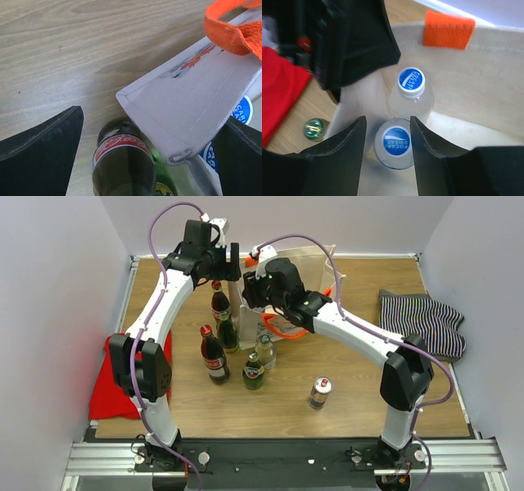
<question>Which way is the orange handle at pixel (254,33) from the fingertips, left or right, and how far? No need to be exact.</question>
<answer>6 cm to the right</answer>
